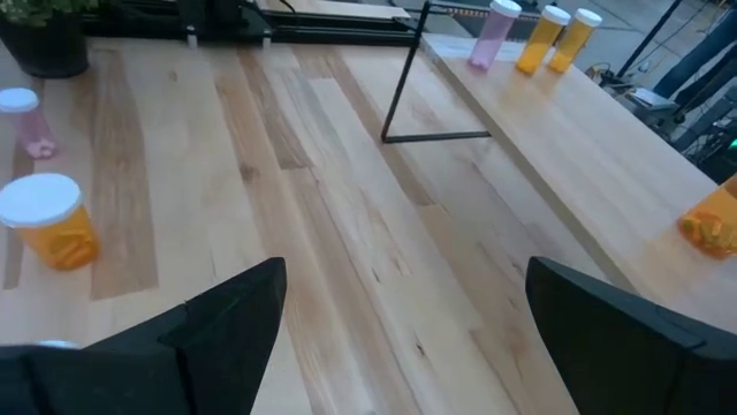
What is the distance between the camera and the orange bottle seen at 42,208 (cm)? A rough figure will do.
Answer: 25
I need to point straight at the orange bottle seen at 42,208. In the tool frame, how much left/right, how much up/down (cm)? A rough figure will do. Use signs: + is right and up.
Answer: [-23, -3]
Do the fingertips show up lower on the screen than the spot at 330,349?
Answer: no
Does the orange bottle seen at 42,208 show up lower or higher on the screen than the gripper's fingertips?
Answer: higher
